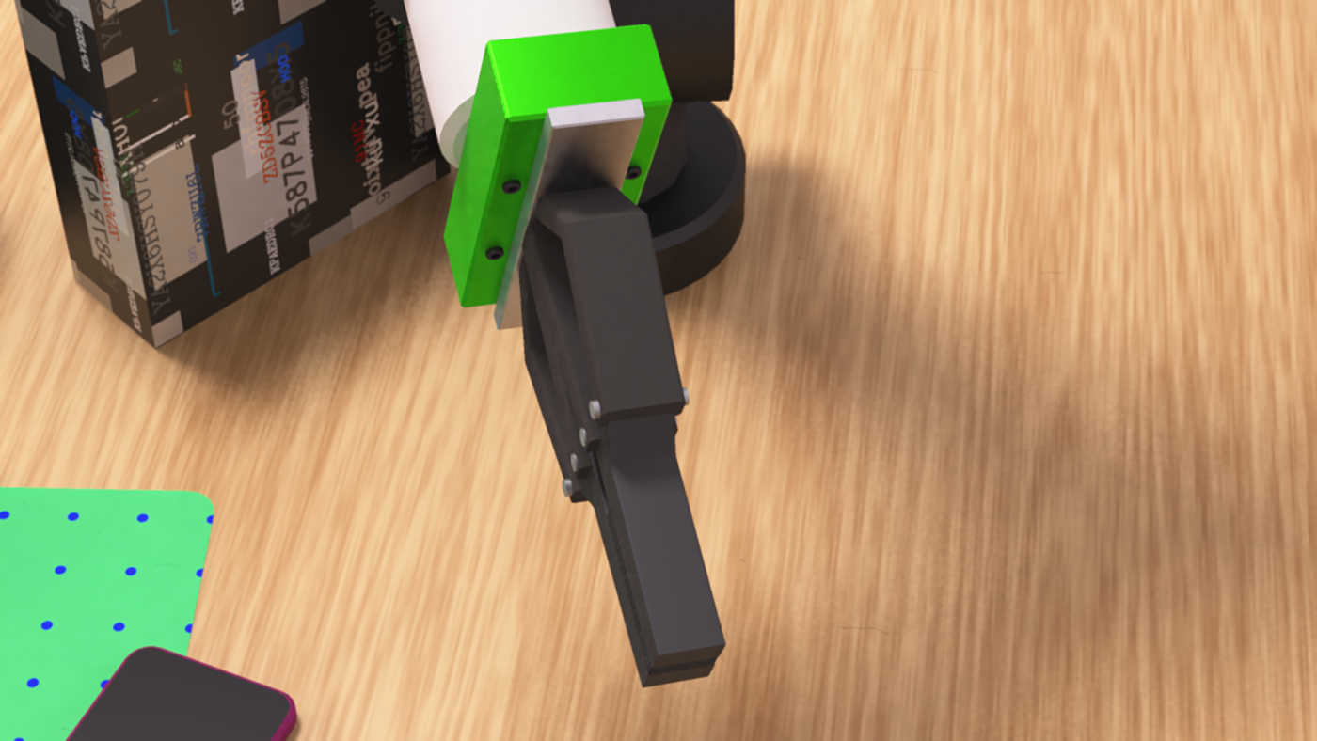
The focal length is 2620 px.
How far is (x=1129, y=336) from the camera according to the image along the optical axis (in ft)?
3.579

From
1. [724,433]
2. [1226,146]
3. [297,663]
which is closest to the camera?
[297,663]

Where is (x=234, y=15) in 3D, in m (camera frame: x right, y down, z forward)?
(-0.164, -0.137, 1.013)

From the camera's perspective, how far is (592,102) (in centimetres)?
65.4

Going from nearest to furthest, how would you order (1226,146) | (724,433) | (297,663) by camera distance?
(297,663), (724,433), (1226,146)

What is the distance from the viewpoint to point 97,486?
1.031 m

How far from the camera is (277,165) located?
1.077 meters

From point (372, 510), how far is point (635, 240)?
0.395 meters

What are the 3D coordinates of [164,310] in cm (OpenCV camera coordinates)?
(-20.2, -2.4, 107.4)

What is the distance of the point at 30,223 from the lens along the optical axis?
44.84 inches

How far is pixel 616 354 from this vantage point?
25.31 inches

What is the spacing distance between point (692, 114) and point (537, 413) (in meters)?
0.163

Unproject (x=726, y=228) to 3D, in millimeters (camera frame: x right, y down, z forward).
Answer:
(29, -60, 1107)

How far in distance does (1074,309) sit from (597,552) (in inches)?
9.42

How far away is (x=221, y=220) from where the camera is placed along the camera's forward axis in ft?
3.511

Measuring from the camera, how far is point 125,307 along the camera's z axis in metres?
1.085

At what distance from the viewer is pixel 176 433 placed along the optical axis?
1051 mm

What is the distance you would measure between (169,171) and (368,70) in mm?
100

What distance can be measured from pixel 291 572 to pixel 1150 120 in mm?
451

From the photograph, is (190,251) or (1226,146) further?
(1226,146)

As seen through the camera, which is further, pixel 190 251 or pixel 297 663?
pixel 190 251

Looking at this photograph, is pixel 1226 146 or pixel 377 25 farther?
pixel 1226 146

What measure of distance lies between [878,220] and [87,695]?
0.400 meters
